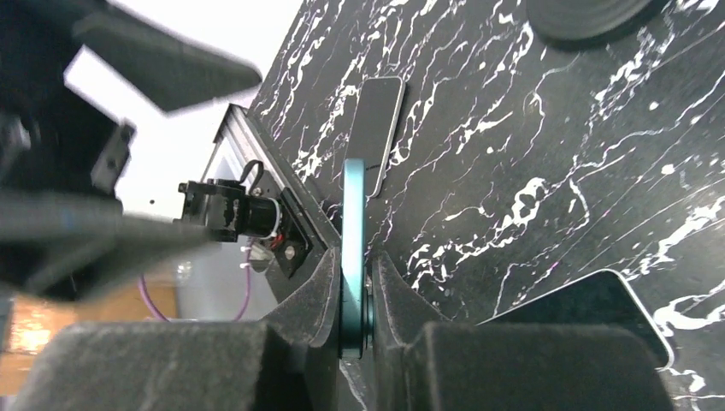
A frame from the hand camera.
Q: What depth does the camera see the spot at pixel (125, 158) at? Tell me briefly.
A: The camera sees the spot at pixel (125, 158) at a depth of 0.215 m.
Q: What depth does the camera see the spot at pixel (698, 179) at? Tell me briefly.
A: The camera sees the spot at pixel (698, 179) at a depth of 0.243 m.
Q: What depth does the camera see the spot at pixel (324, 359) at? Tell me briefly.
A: The camera sees the spot at pixel (324, 359) at a depth of 0.067 m.
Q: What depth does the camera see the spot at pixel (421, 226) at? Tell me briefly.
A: The camera sees the spot at pixel (421, 226) at a depth of 0.396 m.
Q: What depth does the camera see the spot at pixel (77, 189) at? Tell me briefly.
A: The camera sees the spot at pixel (77, 189) at a depth of 0.179 m.
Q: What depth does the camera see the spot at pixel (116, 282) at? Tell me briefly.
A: The camera sees the spot at pixel (116, 282) at a depth of 0.161 m.
